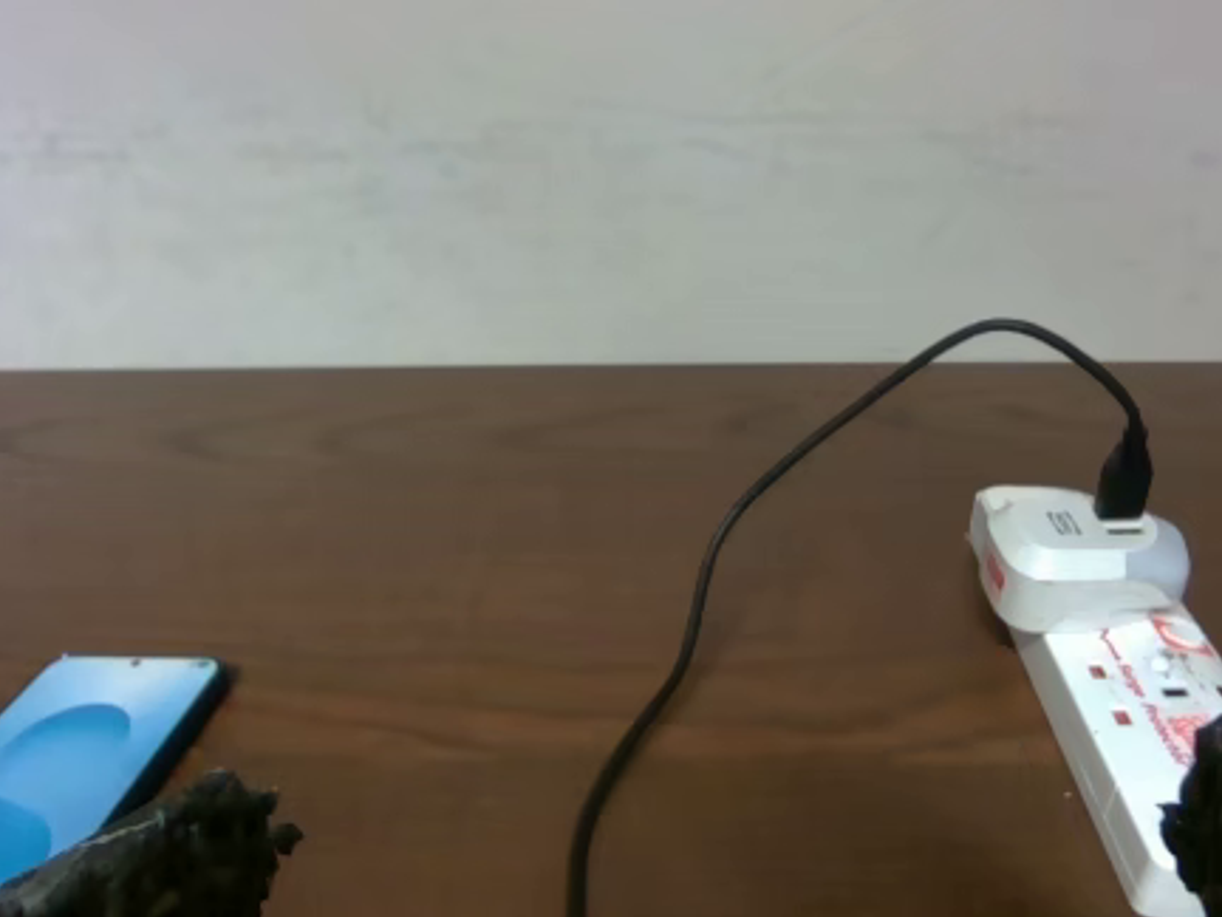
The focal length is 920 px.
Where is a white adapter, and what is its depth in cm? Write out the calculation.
Position in the image: (1081, 575)
Endpoints: (1053, 723), (1211, 649)
Apparent size = sqrt((1211 - 1053)^2 + (723 - 649)^2) = 174 px
Physical size: about 6.3 cm
Distance = focal length * physical size / apparent size = 920 * 6.3 / 174 = 33.3 cm
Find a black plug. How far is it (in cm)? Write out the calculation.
Position in the image: (1127, 479)
Endpoints: (1115, 519), (1139, 423)
Apparent size = sqrt((1139 - 1115)^2 + (519 - 423)^2) = 99 px
Physical size: about 3.6 cm
Distance = focal length * physical size / apparent size = 920 * 3.6 / 99 = 33.5 cm
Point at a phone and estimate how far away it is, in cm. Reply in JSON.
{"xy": [69, 762], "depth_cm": 30.9}
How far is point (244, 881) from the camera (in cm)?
9.1
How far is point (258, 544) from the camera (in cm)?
44.0
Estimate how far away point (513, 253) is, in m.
0.575
